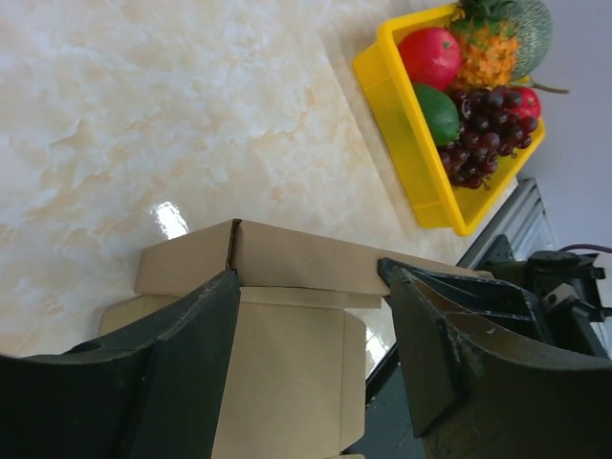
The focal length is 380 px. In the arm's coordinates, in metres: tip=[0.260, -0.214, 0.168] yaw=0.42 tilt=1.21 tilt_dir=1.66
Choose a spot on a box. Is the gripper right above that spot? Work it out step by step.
Box: at (294, 396)
Spot straight below the gripper: (286, 281)
Offset right in the image ≈ 0.109 m
Offset up in the image ≈ -0.084 m
Image right, in the arm's axes = (cos(yaw), sin(yaw)) = (cos(0.42), sin(0.42)) = (0.913, 0.408)
Image up, in the arm's axes = (-sin(yaw), cos(yaw)) = (-0.408, 0.913)
Move = offset right * image right + offset up * image up = 0.109 * (0.913, 0.408) + (-0.084) * (-0.408, 0.913) = (0.134, -0.032) m
Target = tip + move = (0.260, -0.214) + (0.134, -0.032) = (0.394, -0.246) m
Distance to move = sqrt(0.134^2 + (-0.032)^2) = 0.138 m
Lined up (within 0.02 m)? 0.138 >= 0.02, so no
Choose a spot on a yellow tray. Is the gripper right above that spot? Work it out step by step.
Yellow tray: at (441, 205)
Spot straight below the gripper: (286, 281)
Offset right in the image ≈ 0.277 m
Offset up in the image ≈ 0.105 m
Image right, in the arm's axes = (cos(yaw), sin(yaw)) = (cos(0.42), sin(0.42)) = (0.913, 0.408)
Image up, in the arm's axes = (-sin(yaw), cos(yaw)) = (-0.408, 0.913)
Move = offset right * image right + offset up * image up = 0.277 * (0.913, 0.408) + 0.105 * (-0.408, 0.913) = (0.210, 0.209) m
Target = tip + move = (0.260, -0.214) + (0.210, 0.209) = (0.470, -0.005) m
Distance to move = sqrt(0.210^2 + 0.209^2) = 0.296 m
Lined up (within 0.02 m)? 0.296 >= 0.02, so no
